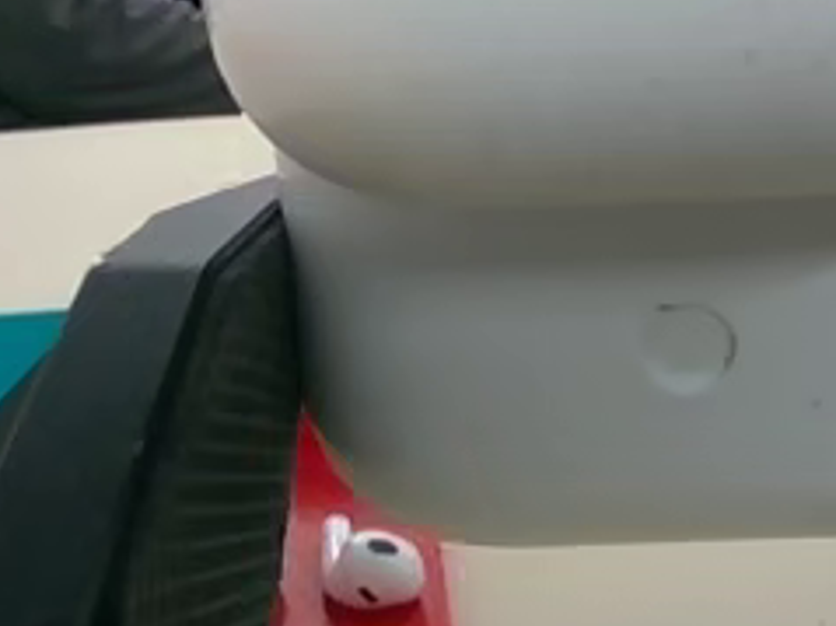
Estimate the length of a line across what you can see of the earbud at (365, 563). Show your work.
Real size ≈ 2.0 cm
Edge pixels: (323, 563), (421, 563)
Size in the image = 421 - 323 = 98 px
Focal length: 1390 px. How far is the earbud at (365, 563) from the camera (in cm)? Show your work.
Distance from the camera = focal length × real size / size in the image = 1390 × 2.0 / 98 = 28.4 cm
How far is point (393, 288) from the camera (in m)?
0.086
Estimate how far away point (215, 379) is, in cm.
7.6
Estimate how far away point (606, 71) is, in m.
0.073
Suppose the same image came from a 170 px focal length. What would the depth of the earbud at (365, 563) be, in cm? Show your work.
Distance from the camera = focal length × real size / size in the image = 170 × 2.0 / 98 = 3.5 cm
